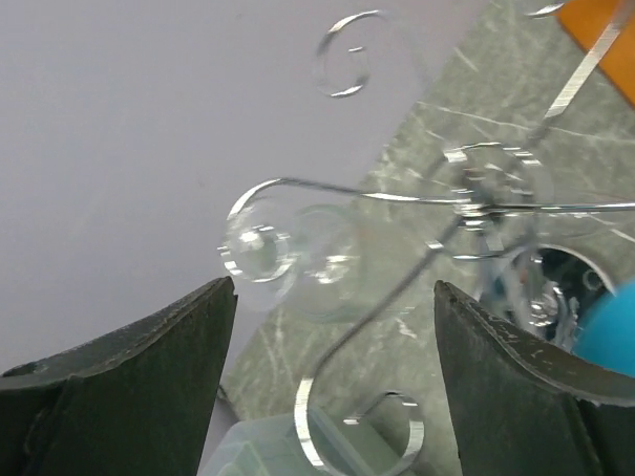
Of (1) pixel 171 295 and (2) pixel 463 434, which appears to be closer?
(2) pixel 463 434

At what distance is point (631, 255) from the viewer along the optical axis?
1.389 feet

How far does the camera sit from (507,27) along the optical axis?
59.1 cm

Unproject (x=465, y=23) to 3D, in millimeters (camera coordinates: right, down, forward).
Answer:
(212, -307, 631)

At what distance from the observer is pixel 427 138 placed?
623mm

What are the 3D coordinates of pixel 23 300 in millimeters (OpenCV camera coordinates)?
(-320, 68, 515)

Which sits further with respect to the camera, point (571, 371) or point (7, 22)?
point (7, 22)

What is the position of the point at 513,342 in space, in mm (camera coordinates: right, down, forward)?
(40, 21, 90)

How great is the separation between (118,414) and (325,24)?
53.2cm

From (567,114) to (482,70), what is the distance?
0.141m

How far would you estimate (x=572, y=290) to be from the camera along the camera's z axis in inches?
17.03

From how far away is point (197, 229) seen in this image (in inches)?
23.10

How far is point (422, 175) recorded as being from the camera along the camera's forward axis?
609 mm

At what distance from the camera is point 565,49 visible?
53.0 centimetres

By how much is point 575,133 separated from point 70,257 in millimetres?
583

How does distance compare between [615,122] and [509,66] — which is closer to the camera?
[615,122]

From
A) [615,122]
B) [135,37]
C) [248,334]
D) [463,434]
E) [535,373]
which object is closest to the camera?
[535,373]

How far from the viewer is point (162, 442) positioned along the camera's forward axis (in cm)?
9.6

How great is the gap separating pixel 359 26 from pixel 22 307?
0.506 m

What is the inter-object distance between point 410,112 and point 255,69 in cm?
25.0

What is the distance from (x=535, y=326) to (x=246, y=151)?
0.385 metres

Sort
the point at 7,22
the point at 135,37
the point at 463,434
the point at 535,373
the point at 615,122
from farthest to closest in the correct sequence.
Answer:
the point at 615,122, the point at 135,37, the point at 7,22, the point at 463,434, the point at 535,373

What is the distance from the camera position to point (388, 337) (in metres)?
0.570
